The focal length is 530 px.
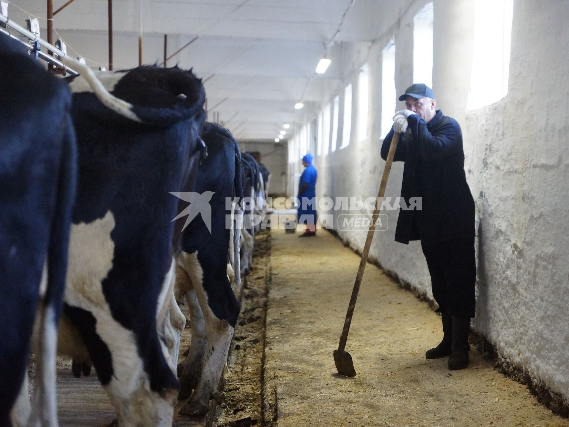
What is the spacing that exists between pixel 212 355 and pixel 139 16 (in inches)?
237

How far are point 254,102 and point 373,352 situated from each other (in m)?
17.0

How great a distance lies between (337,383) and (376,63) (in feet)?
20.7

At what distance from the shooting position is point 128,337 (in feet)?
5.45

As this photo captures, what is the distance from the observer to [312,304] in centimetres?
586

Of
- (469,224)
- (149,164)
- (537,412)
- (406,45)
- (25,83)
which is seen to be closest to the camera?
(25,83)

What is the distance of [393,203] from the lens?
695cm

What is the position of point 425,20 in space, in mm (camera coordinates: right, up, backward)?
(1684, 2293, -6310)

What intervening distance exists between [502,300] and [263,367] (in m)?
1.79

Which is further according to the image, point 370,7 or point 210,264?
point 370,7

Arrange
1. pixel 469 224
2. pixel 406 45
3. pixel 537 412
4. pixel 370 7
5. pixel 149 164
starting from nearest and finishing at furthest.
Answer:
pixel 149 164, pixel 537 412, pixel 469 224, pixel 406 45, pixel 370 7

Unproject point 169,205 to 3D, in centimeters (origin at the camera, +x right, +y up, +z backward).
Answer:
(-38, 2, -175)

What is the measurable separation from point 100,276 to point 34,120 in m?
0.65

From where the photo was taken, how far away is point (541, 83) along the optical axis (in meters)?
3.11

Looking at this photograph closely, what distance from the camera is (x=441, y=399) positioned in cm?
321

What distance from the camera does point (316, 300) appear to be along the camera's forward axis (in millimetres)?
6061

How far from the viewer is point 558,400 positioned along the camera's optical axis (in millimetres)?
2860

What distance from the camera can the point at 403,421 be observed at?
9.53 ft

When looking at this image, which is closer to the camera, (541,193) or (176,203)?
(176,203)

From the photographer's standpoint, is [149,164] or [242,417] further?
[242,417]

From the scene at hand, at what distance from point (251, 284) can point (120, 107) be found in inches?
231

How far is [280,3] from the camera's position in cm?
817

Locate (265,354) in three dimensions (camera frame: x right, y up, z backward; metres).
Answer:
(-0.15, -1.10, -4.18)
